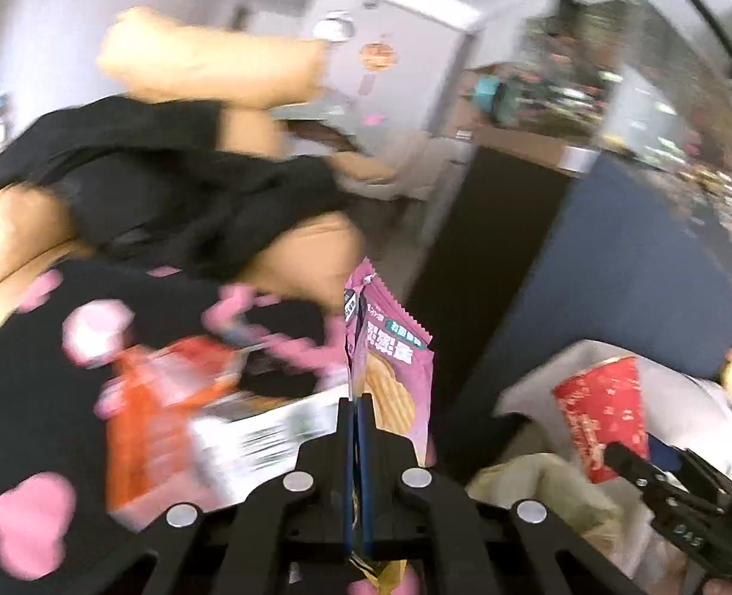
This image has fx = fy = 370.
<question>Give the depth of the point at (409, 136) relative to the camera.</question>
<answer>222.3 cm.</answer>
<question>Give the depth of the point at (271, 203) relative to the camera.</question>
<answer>57.4 cm.</answer>
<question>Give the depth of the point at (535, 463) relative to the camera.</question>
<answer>43.6 cm.</answer>
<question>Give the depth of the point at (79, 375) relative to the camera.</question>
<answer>27.9 cm.</answer>
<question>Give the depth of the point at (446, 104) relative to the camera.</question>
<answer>355.0 cm.</answer>
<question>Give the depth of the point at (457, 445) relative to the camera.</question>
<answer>66.5 cm.</answer>
